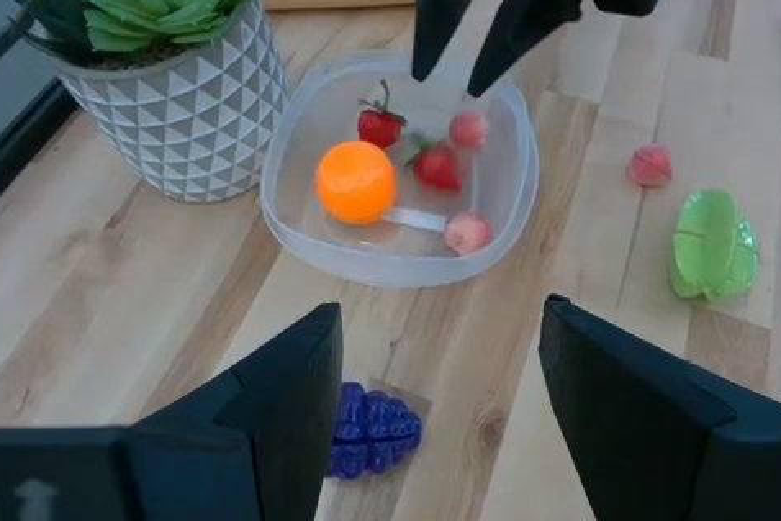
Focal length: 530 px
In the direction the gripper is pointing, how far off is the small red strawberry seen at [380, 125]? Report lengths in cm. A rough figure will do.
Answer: 28 cm
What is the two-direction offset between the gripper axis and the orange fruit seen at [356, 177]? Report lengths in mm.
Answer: Left: 31 mm, then down: 27 mm
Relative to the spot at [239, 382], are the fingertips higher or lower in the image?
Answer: Higher
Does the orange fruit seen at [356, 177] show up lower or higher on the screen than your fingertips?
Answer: Higher
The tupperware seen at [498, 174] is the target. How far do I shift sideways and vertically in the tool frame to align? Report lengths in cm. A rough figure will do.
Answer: Right: 7 cm, then down: 4 cm
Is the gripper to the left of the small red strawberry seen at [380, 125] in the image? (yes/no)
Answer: No
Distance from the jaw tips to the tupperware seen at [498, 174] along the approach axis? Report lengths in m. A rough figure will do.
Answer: 0.28 m
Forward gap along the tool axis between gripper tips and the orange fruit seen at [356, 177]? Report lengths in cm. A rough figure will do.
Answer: 23 cm
